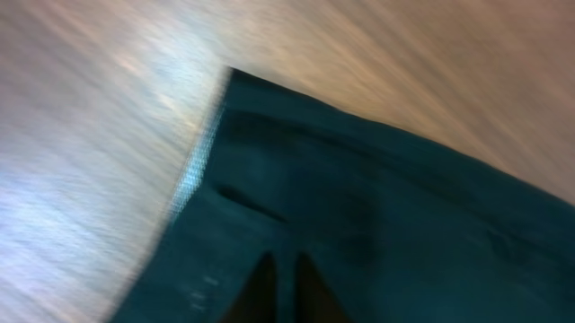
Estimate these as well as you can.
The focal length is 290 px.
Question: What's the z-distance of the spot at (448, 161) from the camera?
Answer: The camera is 19.8 centimetres from the spot at (448, 161).

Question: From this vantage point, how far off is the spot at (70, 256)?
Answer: Roughly 17.1 centimetres.

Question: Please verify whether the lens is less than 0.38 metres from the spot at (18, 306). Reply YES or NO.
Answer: YES

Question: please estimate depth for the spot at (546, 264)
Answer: About 21.5 centimetres from the camera.

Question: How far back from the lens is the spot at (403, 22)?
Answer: About 18.6 centimetres from the camera.

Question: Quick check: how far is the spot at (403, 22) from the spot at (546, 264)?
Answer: 20.6 centimetres or so.

